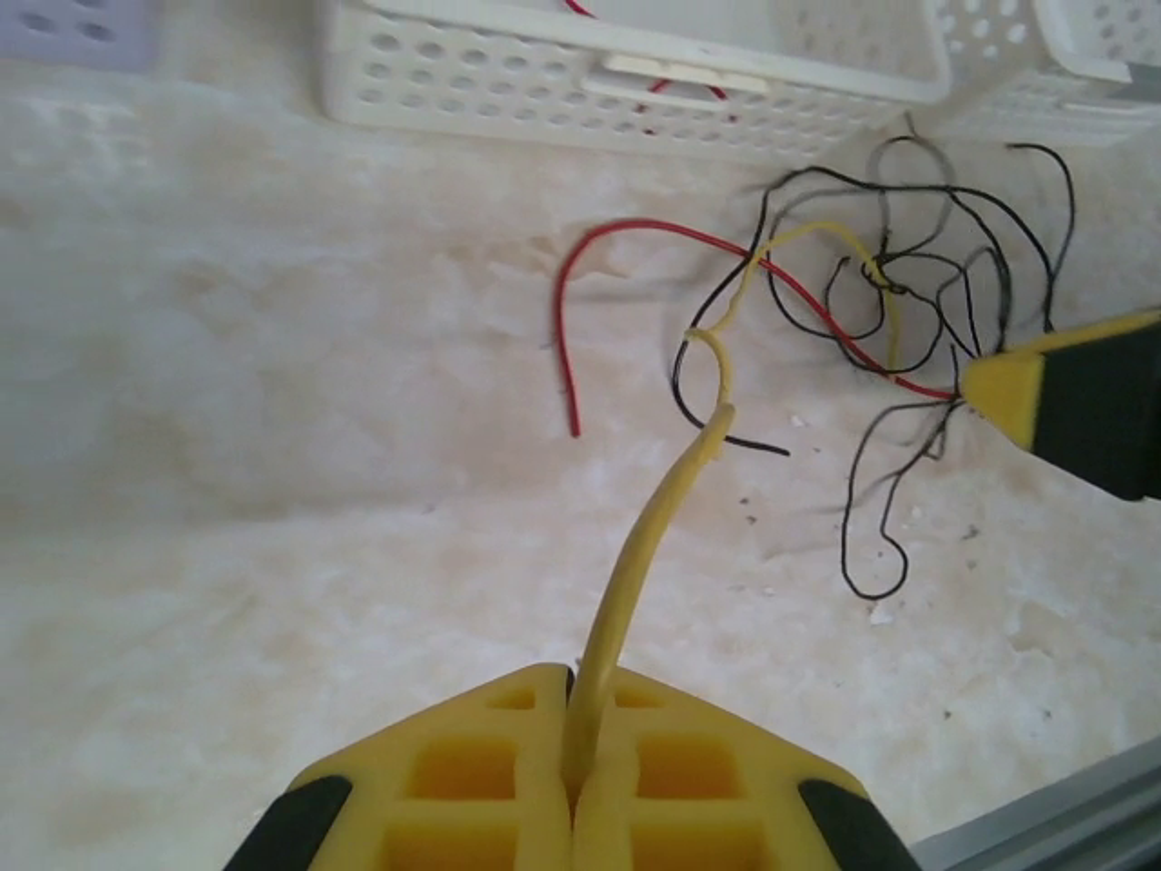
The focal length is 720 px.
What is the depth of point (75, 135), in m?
0.235
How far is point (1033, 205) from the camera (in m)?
0.445
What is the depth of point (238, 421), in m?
0.238
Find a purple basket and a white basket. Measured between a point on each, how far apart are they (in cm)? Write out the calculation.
Purple basket: pixel (106, 35), depth ≈ 22.4 cm
White basket: pixel (808, 71), depth ≈ 26.3 cm
Difference in the image plane ≈ 23.6 cm
Depth difference = 26.3 - 22.4 = 3.9 cm
Straight-line distance = sqrt(difference in the image plane^2 + depth difference^2) = sqrt(23.6^2 + 3.9^2) = 23.9 cm
